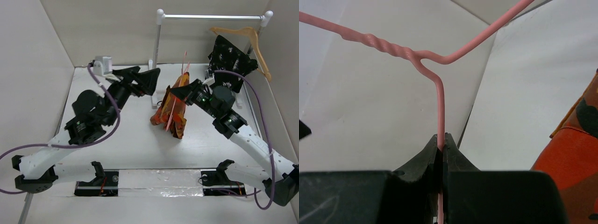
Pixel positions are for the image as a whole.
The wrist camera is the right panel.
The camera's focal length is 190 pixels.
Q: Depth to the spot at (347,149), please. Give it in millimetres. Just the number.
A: 667
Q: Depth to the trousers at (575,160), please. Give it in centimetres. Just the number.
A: 13.1
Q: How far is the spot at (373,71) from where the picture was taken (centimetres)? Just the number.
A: 67.3
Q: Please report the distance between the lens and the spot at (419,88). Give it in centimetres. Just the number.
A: 74.4
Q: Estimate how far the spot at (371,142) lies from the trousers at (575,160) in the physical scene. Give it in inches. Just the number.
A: 27.4
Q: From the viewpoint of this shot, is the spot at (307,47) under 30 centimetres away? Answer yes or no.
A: No.
